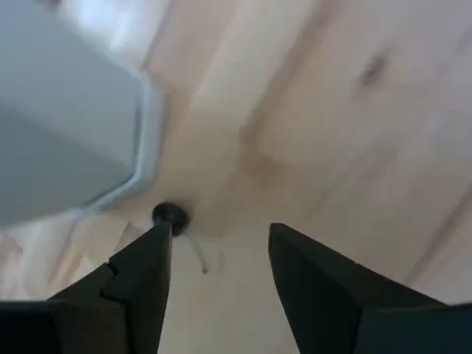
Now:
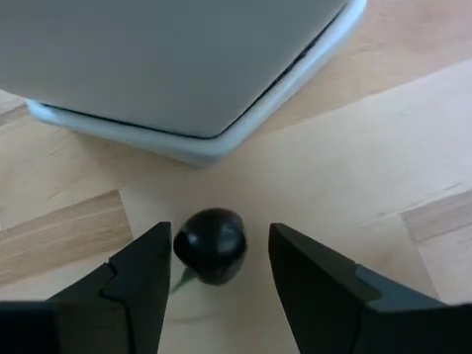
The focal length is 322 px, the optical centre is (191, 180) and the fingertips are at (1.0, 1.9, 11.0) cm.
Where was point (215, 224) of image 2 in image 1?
[164, 209]
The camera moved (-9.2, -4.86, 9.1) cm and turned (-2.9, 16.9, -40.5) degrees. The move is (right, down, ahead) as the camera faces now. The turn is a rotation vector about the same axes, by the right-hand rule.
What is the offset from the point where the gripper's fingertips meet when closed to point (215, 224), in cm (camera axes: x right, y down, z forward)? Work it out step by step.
Same point in image 1: (164, 209)
Lens distortion: small
With the camera's turn undone = (164, 209) rotated by (2.9, -16.9, 40.5) degrees = (63, 135)
Parallax in x = 63 - 215 = -152 px
Pixels from centre = 63 - 191 = -128 px
Depth = (focal length · move right - pixels from centre · move ahead) / parallax = (322 · (-9.2) - (-128) · 9.1) / (-152) = (-2962.4 - (-1164.8)) / (-152) = -1797.6 / (-152) = 11.8 cm
Right of the camera = (x - centre x) · depth / focal length = (215 - 191) · 11.8 / 322 = 0.9 cm
Down from the camera = (y - centre y) · depth / focal length = (224 - 180) · 11.8 / 322 = 1.6 cm
Offset = (right, down, depth) - fingertips = (0.9, 1.6, 11.8) - (1.0, 1.9, 11.0) = (-0.1, -0.3, 0.8) cm
Would the fingertips close on that exact spot? maybe
